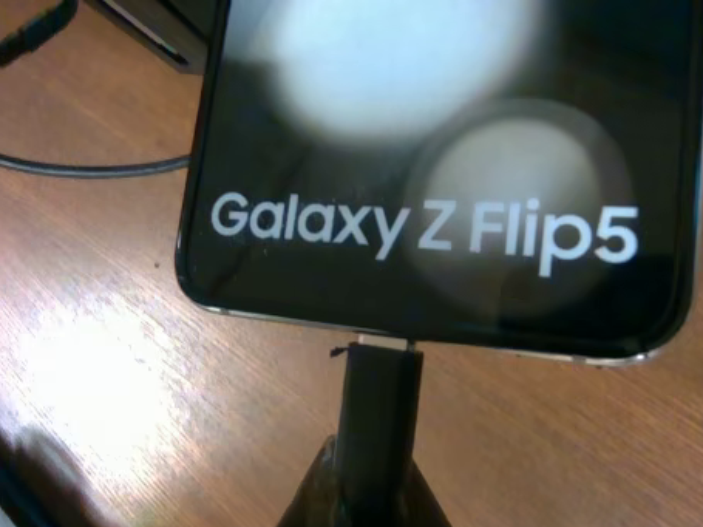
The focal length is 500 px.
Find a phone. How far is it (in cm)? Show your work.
Location: (444, 193)
Opposite edges: (193, 144), (701, 185)
Size in pixels = √((701 - 193)² + (185 - 144)²) = 510 px
Physical size ≈ 7.2 cm
Depth = focal length × physical size / size in pixels = 500 × 7.2 / 510 = 7.1 cm
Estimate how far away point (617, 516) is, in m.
0.225
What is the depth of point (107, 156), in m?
0.360
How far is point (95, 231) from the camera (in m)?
0.349
